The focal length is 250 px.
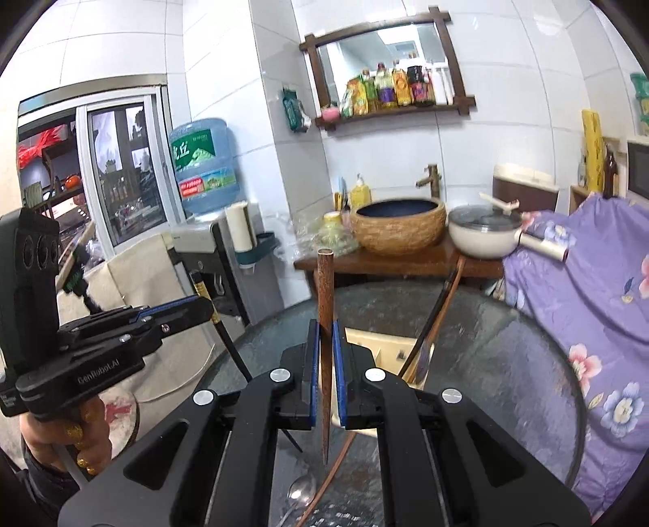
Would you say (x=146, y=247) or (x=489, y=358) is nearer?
(x=489, y=358)

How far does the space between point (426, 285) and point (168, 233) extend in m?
1.059

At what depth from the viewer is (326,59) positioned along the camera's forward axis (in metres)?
0.972

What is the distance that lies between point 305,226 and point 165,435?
0.976 m

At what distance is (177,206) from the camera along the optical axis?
104.4 cm

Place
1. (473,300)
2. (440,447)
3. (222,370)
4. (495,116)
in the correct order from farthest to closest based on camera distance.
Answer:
(495,116) > (473,300) > (222,370) > (440,447)

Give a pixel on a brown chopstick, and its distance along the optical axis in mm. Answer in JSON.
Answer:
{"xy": [325, 308], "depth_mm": 121}

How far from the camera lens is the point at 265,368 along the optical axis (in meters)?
0.490

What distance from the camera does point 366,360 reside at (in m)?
0.093

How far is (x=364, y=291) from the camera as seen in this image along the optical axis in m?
0.706

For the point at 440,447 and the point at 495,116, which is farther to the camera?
the point at 495,116

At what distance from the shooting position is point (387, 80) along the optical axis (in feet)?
2.820

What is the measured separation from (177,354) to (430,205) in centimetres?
133.0

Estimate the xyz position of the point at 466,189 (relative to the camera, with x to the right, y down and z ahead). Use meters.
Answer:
(0.655, -0.333, 0.987)

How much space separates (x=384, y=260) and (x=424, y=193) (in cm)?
46.8

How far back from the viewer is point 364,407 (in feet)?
0.229

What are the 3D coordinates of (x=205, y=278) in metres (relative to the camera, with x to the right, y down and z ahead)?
(-0.525, 0.074, 1.022)

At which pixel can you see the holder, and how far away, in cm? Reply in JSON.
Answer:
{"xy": [390, 345], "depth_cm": 29.8}

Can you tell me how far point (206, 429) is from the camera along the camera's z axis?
0.053 metres
